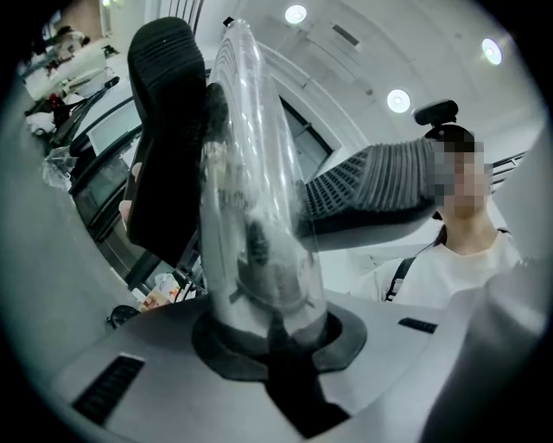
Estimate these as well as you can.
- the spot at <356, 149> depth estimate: 2.84 m
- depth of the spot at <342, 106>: 2.37 m
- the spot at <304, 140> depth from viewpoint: 2.85 m
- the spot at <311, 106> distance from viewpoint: 2.68 m
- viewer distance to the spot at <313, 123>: 2.84 m
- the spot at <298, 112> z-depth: 2.82 m
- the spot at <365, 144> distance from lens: 2.61 m
